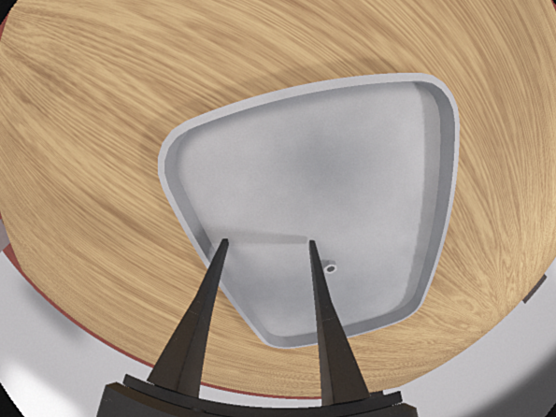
how far away is the nut seen at (330,268) from the camera in this shot
No need to be exact.
Answer:
16 cm
How far does the camera sit from the tray seen at (321,190)? No need to be exact.
Answer:
13 cm
How far does the camera sit from point (429,39)? No need to be exact.
Answer:
8 cm
Say the depth of point (123,44). No need to be exact.
Answer:
8 cm
What's the camera's distance to point (117,330)? No need to be exact.
Answer:
26 cm
what's the real distance the tray seen at (321,190) to point (123,44)
No need to be exact.
Answer:
16 cm
